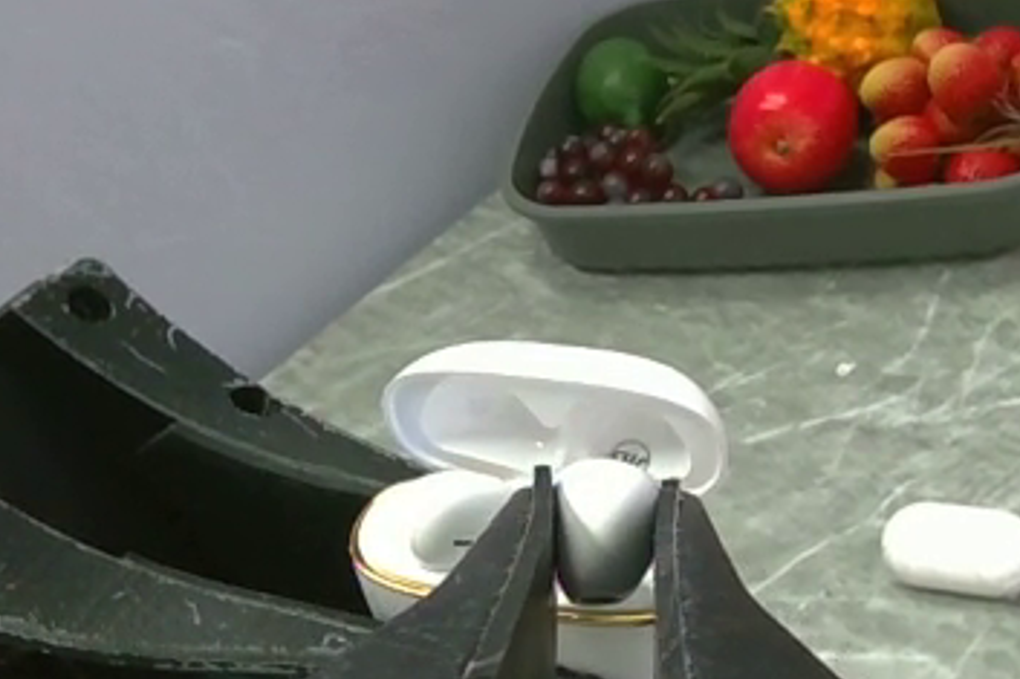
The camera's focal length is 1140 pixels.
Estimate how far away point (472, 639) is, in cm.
9.4
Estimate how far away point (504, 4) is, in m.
0.814
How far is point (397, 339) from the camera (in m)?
0.728
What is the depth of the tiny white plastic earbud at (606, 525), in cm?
14.9
